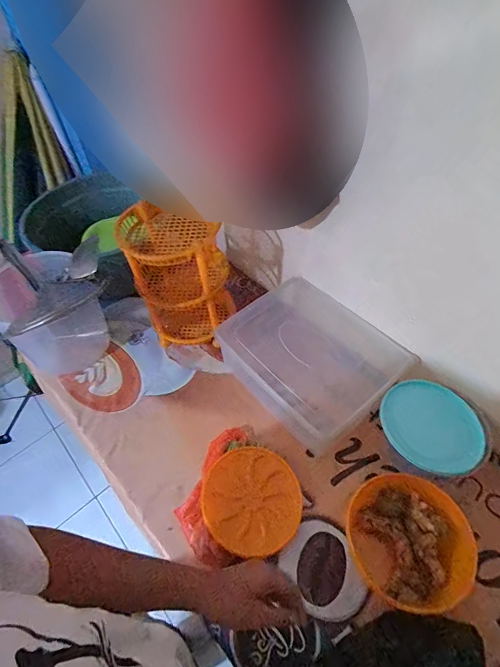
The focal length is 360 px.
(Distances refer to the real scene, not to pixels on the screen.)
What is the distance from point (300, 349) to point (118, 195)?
3.089 ft

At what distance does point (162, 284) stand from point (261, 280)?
0.307 m

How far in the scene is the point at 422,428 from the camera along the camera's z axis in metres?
0.690

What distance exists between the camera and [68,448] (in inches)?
64.58

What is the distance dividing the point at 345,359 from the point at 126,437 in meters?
0.548

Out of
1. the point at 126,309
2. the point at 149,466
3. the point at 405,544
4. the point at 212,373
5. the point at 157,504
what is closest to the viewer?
the point at 405,544

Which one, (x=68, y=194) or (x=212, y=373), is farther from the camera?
(x=68, y=194)

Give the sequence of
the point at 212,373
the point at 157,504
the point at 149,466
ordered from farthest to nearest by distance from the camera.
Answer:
the point at 212,373, the point at 149,466, the point at 157,504

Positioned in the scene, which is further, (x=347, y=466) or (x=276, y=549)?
(x=347, y=466)

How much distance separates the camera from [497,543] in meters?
0.665

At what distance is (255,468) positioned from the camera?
741mm

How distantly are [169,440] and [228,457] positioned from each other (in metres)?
0.186

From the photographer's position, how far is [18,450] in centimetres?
157.7

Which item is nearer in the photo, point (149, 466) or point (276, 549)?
point (276, 549)

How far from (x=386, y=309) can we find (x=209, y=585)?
24.70 inches

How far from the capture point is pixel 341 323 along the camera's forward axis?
88.0 cm

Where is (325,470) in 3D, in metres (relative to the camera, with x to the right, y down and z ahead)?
(0.158, 0.285, 0.762)

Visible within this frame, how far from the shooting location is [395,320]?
0.816m

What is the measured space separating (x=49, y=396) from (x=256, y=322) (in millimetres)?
537

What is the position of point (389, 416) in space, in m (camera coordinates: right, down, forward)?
(0.273, 0.161, 0.714)

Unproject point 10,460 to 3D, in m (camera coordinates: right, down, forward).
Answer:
(-1.026, 0.546, 1.569)

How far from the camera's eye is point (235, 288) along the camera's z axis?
1.106m

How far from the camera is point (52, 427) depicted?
1.620m
